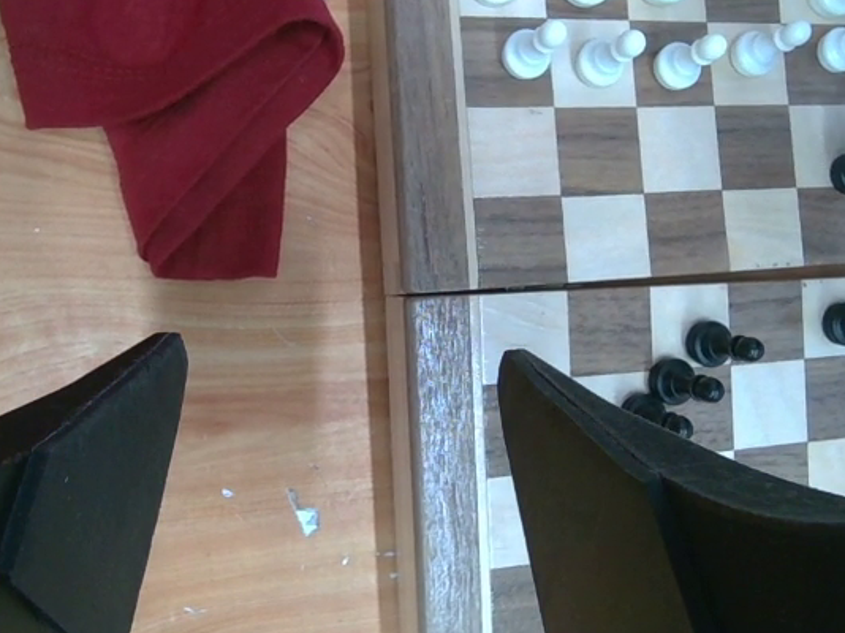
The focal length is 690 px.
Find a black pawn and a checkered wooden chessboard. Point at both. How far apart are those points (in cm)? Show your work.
Black pawn: at (709, 342), depth ≈ 22.6 cm
Checkered wooden chessboard: at (640, 181), depth ≈ 23.0 cm
Gap in the image plane ≈ 5.8 cm
Depth gap = 23.0 - 22.6 = 0.4 cm
Total distance = sqrt(gap in the image plane^2 + depth gap^2) = sqrt(5.8^2 + 0.4^2) = 5.8 cm
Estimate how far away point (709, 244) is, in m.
0.234
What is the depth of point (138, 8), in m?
0.202
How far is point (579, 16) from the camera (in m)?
0.228
